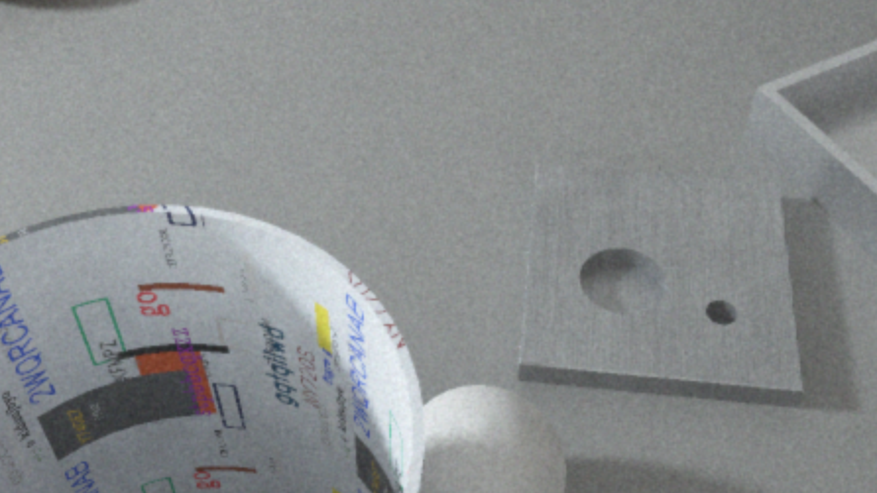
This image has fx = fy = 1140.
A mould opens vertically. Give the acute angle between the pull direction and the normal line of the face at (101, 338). 89 degrees.
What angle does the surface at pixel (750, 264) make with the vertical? 90 degrees.
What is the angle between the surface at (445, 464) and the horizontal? 35 degrees.
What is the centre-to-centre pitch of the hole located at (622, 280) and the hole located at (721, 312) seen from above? 0.03 m.
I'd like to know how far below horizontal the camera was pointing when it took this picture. 48 degrees.
